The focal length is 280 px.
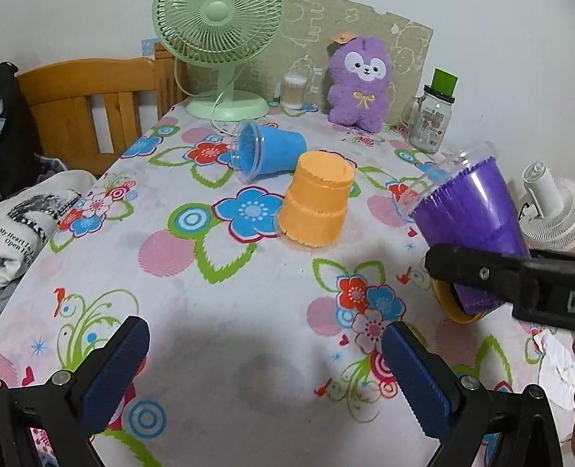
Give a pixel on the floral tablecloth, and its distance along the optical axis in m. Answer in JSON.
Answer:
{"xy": [216, 331], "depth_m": 0.198}

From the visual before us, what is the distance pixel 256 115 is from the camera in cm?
51.8

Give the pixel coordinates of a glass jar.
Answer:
(429, 117)

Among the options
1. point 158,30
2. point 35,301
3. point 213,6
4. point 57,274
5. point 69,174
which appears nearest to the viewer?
point 35,301

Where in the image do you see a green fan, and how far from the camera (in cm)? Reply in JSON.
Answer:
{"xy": [220, 35], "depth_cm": 34.8}

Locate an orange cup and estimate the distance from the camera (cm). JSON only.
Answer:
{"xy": [316, 199], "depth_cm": 23.9}

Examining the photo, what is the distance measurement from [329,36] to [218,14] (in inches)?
11.78

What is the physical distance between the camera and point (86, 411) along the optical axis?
0.050m

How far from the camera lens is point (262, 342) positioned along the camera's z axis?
198mm

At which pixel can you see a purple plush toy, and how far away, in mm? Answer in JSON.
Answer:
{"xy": [359, 80], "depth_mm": 497}

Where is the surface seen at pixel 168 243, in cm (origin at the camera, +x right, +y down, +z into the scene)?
(-11.4, 0.9, 25.2)

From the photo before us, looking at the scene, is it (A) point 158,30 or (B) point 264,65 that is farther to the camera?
(B) point 264,65

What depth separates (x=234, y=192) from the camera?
0.328m

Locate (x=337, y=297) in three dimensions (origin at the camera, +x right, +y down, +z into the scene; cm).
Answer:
(4.4, 5.6, 23.8)

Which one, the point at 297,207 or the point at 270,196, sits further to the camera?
the point at 270,196

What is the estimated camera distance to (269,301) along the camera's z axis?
8.89 inches

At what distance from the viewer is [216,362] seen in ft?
0.587

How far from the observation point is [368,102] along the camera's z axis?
0.514m

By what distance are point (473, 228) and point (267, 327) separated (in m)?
0.159

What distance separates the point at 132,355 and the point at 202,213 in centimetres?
21.8

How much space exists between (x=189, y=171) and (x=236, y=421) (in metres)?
0.301

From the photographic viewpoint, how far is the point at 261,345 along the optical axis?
196 millimetres

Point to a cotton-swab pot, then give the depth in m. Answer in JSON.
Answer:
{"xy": [295, 92], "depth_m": 0.566}
